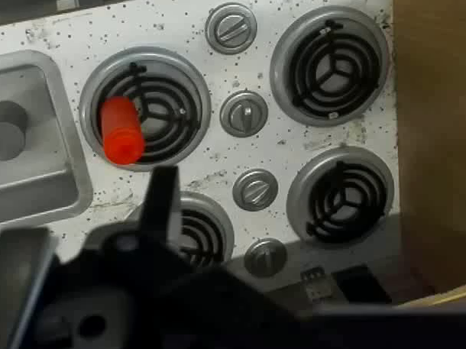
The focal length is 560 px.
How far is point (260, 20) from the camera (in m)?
0.566
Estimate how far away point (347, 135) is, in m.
0.636
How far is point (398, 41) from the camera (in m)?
0.596
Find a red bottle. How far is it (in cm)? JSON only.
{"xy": [121, 130], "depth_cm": 46.8}
